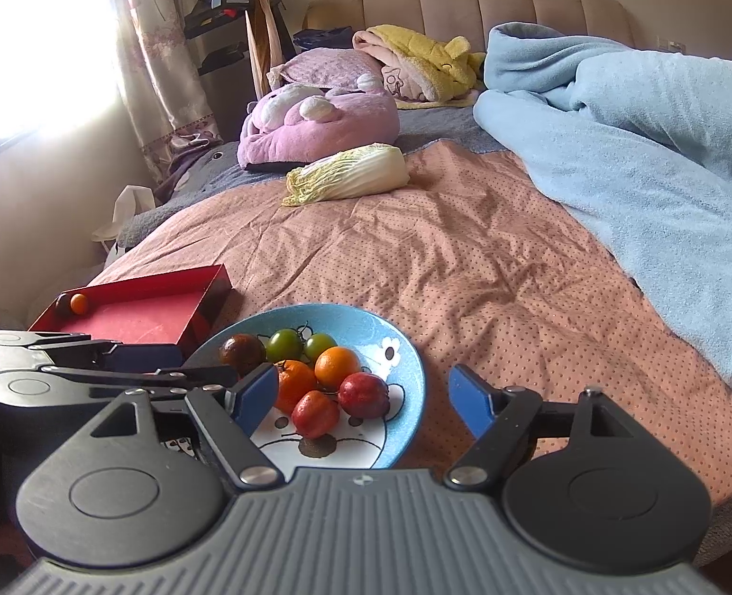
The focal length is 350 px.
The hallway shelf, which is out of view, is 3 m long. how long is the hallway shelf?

The hallway shelf is 3 m long.

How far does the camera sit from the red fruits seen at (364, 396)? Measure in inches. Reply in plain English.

The camera depth at the red fruits seen at (364, 396) is 9.2 inches.

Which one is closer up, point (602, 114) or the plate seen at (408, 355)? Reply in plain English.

Looking at point (602, 114) and the plate seen at (408, 355), the camera sits closer to the plate seen at (408, 355).

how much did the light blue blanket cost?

Can't tell from the photo

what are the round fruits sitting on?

Most of them are on the blue plate with a cartoon face.

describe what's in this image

A gripper's view of a bed with a dotted orange-brown cover, holding a blue plate of fruit, a red tray, a napa cabbage, a pink plush and a light blue blanket.

